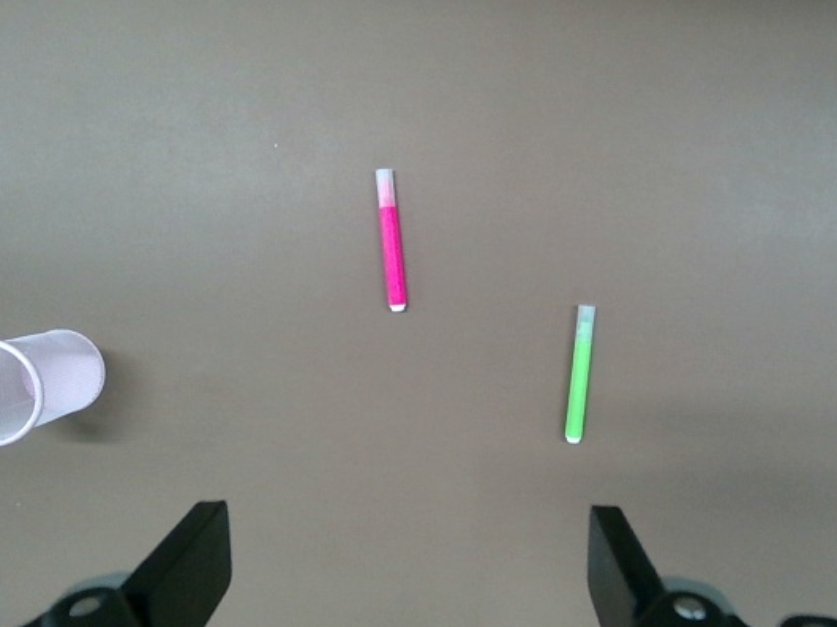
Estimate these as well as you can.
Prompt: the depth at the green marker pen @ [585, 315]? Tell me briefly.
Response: Roughly 57.5 cm.

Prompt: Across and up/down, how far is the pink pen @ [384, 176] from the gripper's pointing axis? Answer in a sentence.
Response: The gripper should go 5.2 cm to the left and 12.5 cm up.

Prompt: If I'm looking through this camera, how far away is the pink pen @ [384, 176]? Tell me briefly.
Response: 56.6 cm.

